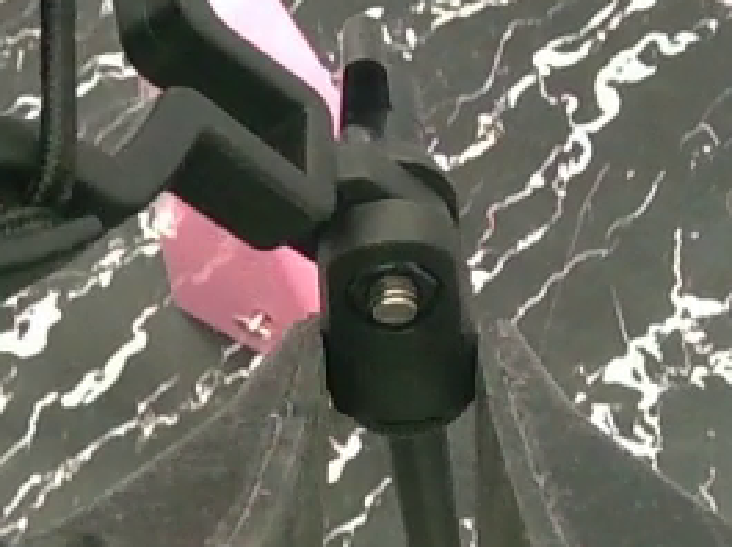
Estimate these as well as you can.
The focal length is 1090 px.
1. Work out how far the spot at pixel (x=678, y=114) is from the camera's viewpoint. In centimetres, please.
59.1 centimetres
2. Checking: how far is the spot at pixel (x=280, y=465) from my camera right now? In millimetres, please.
97 millimetres
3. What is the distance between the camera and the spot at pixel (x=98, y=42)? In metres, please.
0.693 metres
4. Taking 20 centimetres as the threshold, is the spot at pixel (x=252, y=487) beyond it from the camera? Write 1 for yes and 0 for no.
0
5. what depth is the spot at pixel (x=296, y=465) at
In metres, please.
0.102 metres
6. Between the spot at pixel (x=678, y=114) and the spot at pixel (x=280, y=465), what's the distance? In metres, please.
0.536 metres
